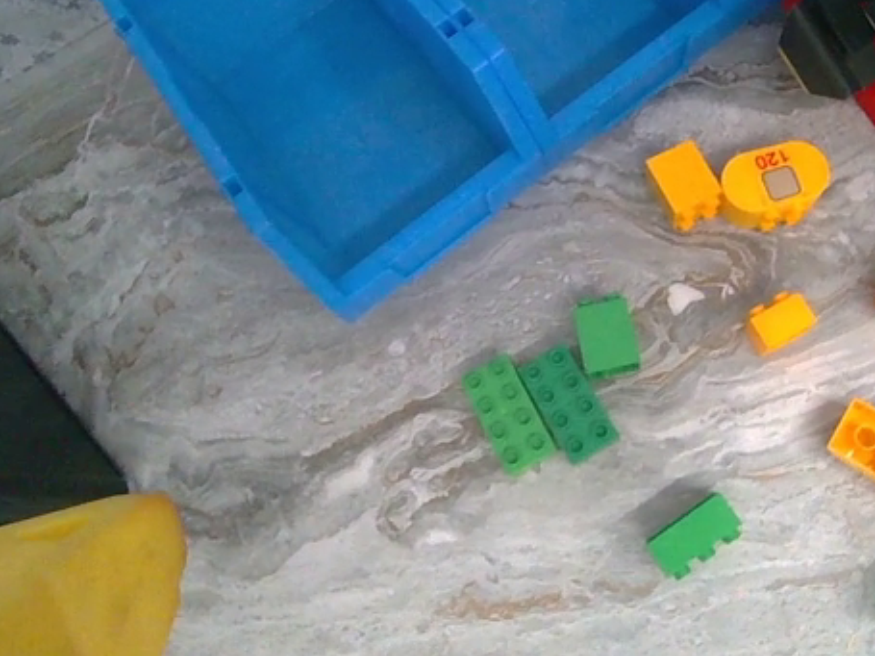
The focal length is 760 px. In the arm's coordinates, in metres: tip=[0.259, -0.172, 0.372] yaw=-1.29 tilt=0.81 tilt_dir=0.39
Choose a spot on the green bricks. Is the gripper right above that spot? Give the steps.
Green bricks: pixel (547, 401)
Going straight down, the gripper lands at: (629, 531)
Error right in the picture: about -0.044 m
Error up in the picture: about 0.071 m
Picture right, in the arm's axes = (cos(yaw), sin(yaw)) = (cos(-1.29), sin(-1.29)) = (0.277, -0.961)
Picture up, in the arm's axes = (-sin(yaw), cos(yaw)) = (0.961, 0.277)
Move = error right * picture right + error up * picture up = -0.044 * (0.277, -0.961) + 0.071 * (0.961, 0.277) = (0.056, 0.062) m
New position = tip + move = (0.259, -0.172) + (0.056, 0.062) = (0.315, -0.110) m
Length of the move = sqrt(0.056^2 + 0.062^2) = 0.084 m
Lined up (within 0.02 m)? 0.084 >= 0.02, so no
